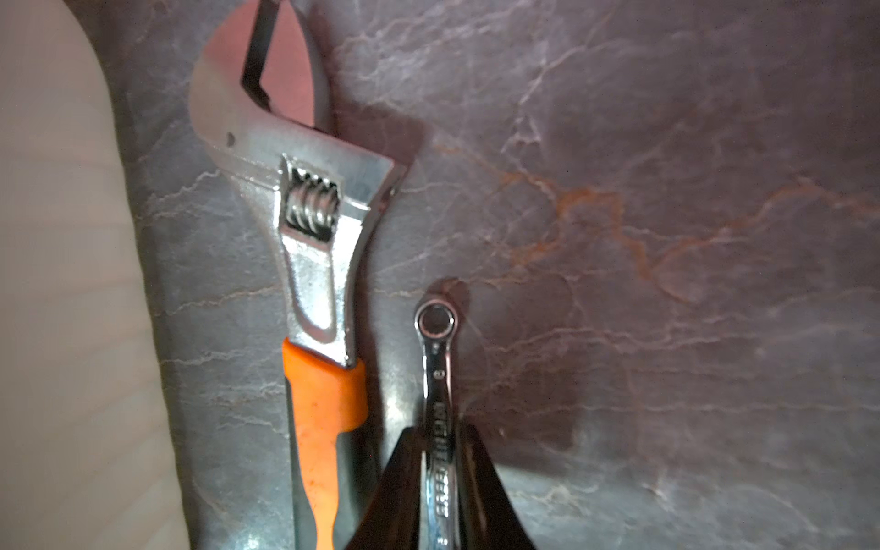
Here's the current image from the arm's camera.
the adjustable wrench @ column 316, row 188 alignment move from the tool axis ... 3.1 cm to the left and 7.0 cm up.
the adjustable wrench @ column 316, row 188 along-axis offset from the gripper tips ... 1.6 cm.
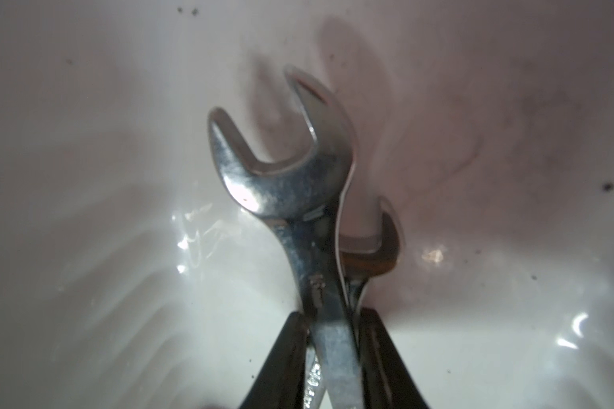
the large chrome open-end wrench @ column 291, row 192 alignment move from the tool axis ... 1.0 cm to the left and 5.4 cm up.
